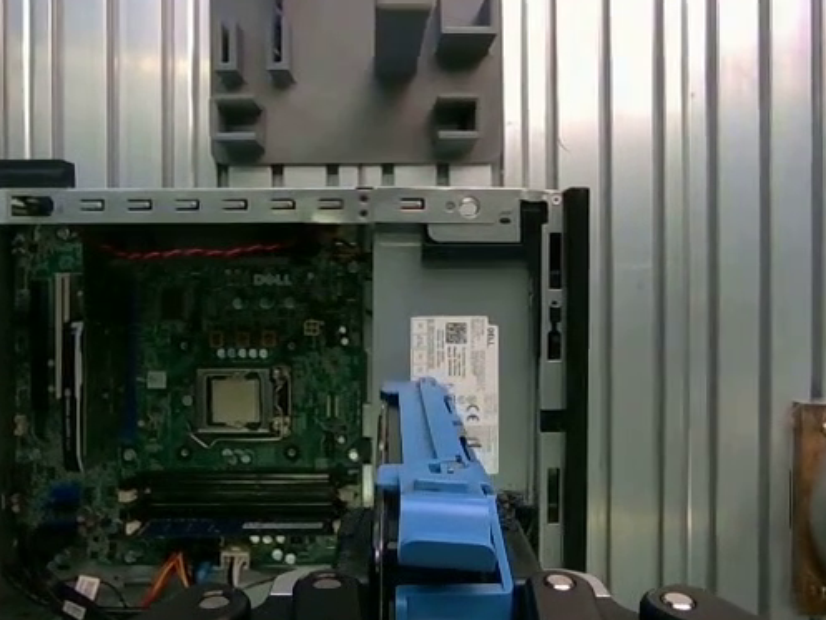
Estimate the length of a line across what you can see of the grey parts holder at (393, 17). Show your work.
Actual size ≈ 20.1 cm
Opposite edges: (211, 17), (499, 17)
Size in pixels = 499 - 211 = 288 px
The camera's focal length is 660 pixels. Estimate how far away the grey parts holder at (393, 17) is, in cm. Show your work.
Depth = focal length · actual size / size in pixels = 660 · 20.1 / 288 = 46.1 cm
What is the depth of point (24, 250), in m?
0.454
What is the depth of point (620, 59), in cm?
47.6
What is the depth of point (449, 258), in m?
0.318
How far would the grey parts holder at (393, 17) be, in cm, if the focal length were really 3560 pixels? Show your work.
Depth = focal length · actual size / size in pixels = 3560 · 20.1 / 288 = 248.5 cm
